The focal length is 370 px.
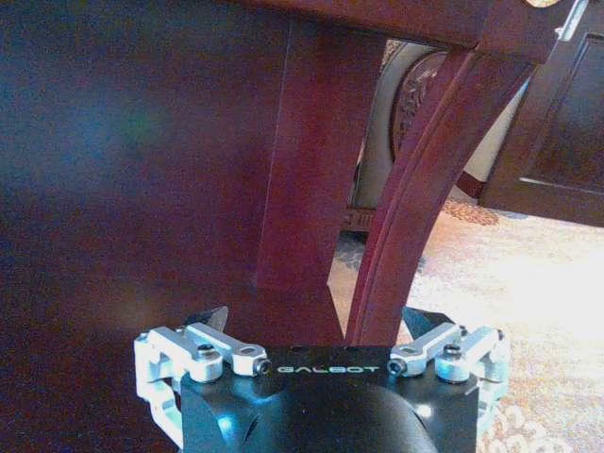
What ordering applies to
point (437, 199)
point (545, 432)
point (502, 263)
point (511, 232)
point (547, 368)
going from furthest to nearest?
point (511, 232) > point (502, 263) > point (547, 368) > point (545, 432) > point (437, 199)

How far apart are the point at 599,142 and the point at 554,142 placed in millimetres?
189

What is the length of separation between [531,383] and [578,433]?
121 mm

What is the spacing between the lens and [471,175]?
1.90 metres

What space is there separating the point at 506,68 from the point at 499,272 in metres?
1.16

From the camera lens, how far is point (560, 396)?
33.37 inches

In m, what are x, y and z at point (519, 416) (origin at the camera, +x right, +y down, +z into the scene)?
(0.477, 0.403, 0.784)

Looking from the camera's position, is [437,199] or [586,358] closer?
[437,199]

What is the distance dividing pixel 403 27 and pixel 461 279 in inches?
42.92

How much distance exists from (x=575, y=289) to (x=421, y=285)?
601 millimetres

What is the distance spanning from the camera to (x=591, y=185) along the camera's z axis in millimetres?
1733

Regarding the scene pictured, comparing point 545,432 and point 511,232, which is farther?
point 511,232

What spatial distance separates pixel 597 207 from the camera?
1.78m

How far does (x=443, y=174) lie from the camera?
1.242 ft

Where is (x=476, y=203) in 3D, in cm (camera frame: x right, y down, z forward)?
(89.2, -13.1, 183.5)

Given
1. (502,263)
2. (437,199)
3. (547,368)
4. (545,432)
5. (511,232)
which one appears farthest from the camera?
(511,232)

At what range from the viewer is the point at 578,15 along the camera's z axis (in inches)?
56.38

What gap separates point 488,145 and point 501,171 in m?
0.14

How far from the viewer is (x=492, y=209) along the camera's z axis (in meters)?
1.79

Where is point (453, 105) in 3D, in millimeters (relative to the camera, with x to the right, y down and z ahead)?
(141, -113, 332)

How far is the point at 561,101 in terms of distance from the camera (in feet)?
5.18

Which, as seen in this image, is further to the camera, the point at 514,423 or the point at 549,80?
the point at 549,80

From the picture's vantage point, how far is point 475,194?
1.87 meters
